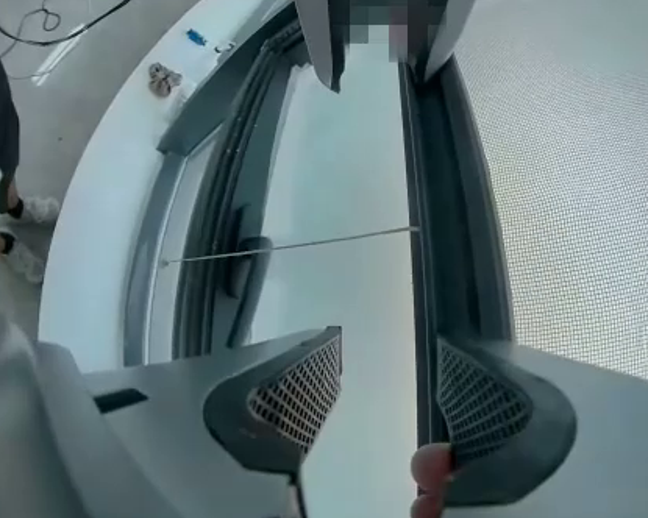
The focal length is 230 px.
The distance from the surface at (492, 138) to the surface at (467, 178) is 11.2 cm.
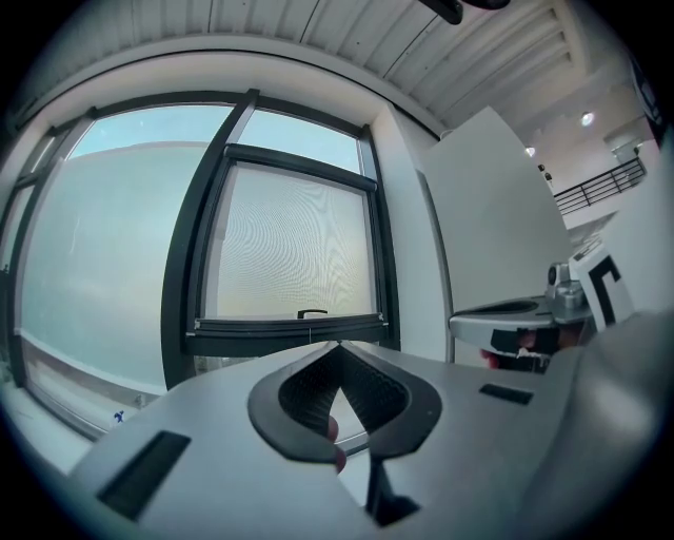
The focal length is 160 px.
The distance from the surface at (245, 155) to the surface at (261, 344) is 81.2 cm.
